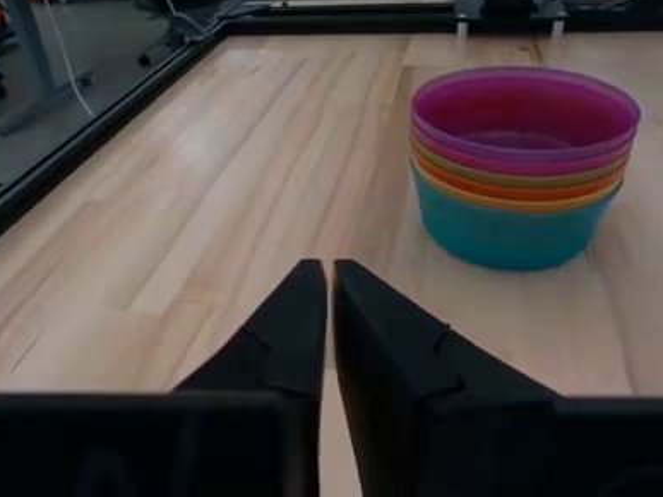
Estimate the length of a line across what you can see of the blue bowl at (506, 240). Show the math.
Actual span ≈ 9.4 cm
Opposite edges: (421, 215), (595, 230)
Apparent span = √((595 - 421)² + (230 - 215)²) = 175 px
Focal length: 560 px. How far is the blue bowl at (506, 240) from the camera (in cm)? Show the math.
Distance from the camera = focal length · actual span / apparent span = 560 · 9.4 / 175 = 30.1 cm
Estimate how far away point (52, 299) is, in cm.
33.5
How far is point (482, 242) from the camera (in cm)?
30.9
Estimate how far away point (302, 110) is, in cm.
53.8
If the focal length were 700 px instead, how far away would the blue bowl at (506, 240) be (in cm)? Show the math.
Distance from the camera = focal length · actual span / apparent span = 700 · 9.4 / 175 = 37.6 cm
